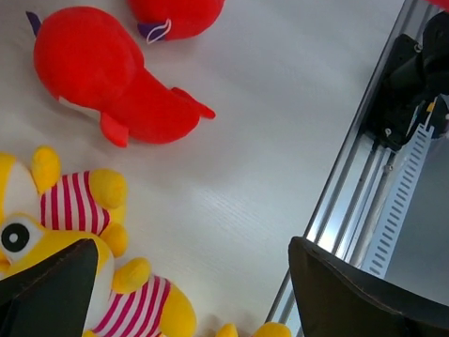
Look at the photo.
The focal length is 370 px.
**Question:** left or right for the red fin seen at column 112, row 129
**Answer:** Left

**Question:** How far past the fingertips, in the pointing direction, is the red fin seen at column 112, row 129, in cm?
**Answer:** Roughly 22.3 centimetres

